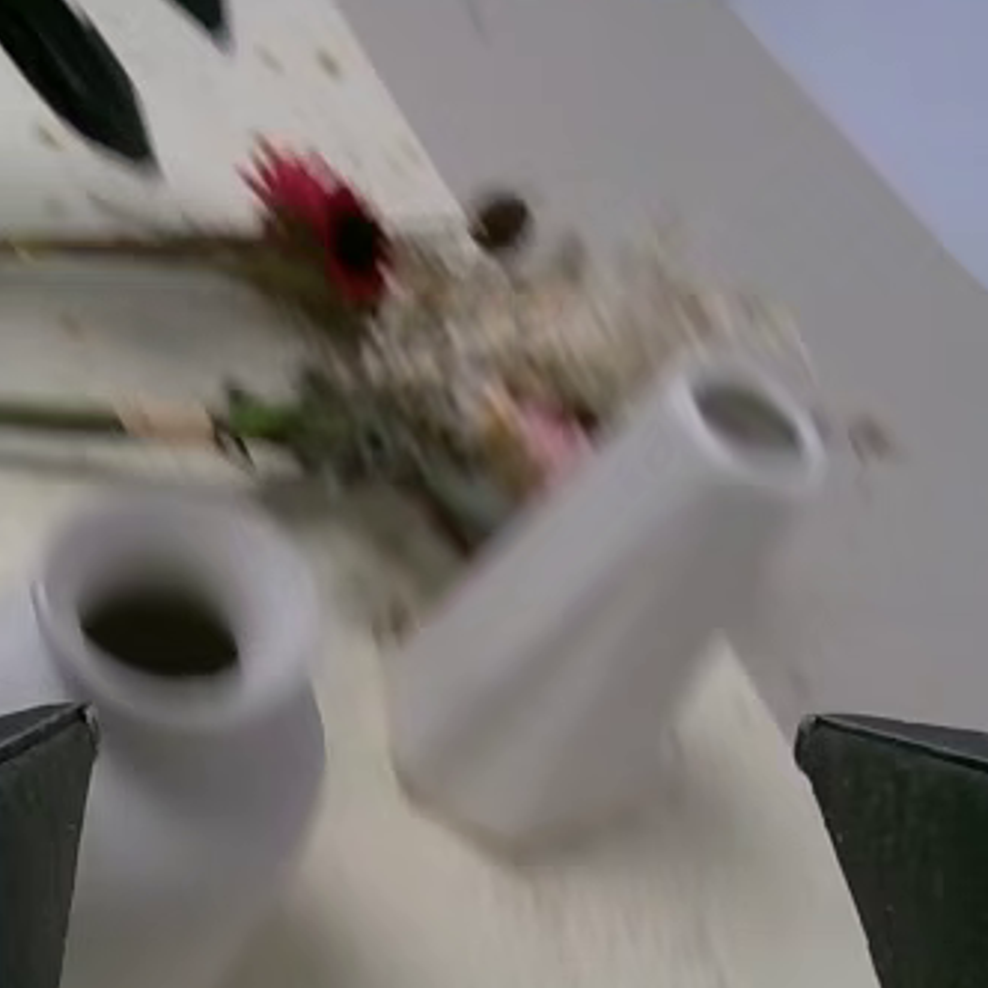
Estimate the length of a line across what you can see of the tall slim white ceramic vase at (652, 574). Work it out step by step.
True size ≈ 14.4 cm
Edges: (449, 818), (796, 402)
Size in the image = √((796 − 449)² + (818 − 402)²) = 542 px
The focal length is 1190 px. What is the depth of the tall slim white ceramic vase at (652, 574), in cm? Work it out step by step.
Distance from the camera = focal length × true size ÷ size in the image = 1190 × 14.4 ÷ 542 = 31.6 cm
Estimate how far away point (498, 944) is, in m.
0.327
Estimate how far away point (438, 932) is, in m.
0.323
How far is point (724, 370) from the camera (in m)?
0.273
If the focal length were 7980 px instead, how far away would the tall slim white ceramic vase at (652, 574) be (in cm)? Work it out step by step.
Distance from the camera = focal length × true size ÷ size in the image = 7980 × 14.4 ÷ 542 = 212.0 cm
